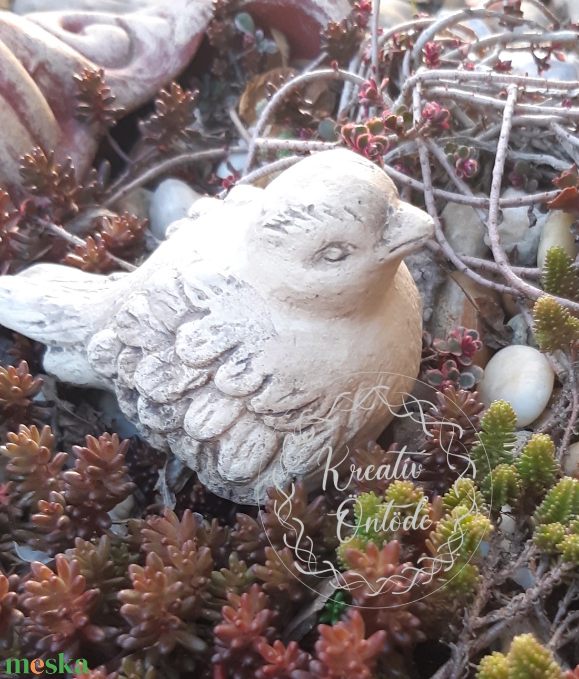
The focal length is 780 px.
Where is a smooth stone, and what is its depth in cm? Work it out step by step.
Position in the image: (518, 382)
Opposite edges: (497, 352), (540, 413)
Span in the image = sqrt((540 - 497)^2 + (413 - 352)^2) = 75 px
Actual span: about 1.9 cm
Distance = focal length * actual span / span in the image = 780 * 1.9 / 75 = 19.8 cm
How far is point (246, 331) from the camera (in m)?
0.167
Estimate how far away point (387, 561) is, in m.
0.142
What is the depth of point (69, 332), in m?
0.193
